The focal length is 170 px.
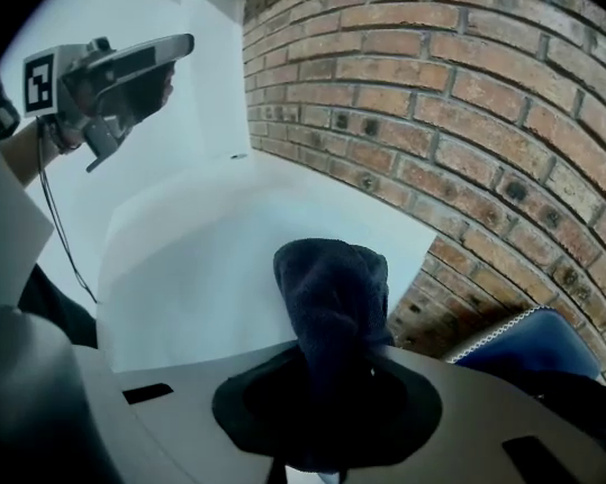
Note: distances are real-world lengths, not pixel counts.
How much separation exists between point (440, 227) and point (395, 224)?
98 mm

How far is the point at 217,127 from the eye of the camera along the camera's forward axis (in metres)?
0.619

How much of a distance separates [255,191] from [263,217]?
119 mm

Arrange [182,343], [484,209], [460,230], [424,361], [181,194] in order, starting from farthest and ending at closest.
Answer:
1. [181,194]
2. [460,230]
3. [484,209]
4. [182,343]
5. [424,361]

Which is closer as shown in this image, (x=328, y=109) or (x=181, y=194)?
(x=328, y=109)

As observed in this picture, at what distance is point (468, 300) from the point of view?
0.273 m

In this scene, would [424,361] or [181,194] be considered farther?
[181,194]

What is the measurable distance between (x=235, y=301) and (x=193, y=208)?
0.294 m

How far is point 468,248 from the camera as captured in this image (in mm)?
244

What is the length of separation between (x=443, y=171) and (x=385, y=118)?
0.151 meters

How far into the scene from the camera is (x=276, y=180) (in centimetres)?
45.8

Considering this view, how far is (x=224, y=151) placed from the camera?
0.689m

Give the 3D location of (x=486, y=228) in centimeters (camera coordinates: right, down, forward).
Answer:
(32.3, -3.4, 20.3)

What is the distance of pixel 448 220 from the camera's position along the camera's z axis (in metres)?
0.262

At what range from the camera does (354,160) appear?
37.7 cm

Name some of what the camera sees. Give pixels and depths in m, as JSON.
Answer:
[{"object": "dark cloth", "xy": [333, 299], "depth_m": 0.093}]

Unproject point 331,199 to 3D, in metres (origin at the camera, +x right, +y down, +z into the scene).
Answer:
(0.061, -0.097, 0.375)

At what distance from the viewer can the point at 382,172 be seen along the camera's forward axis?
0.336 m
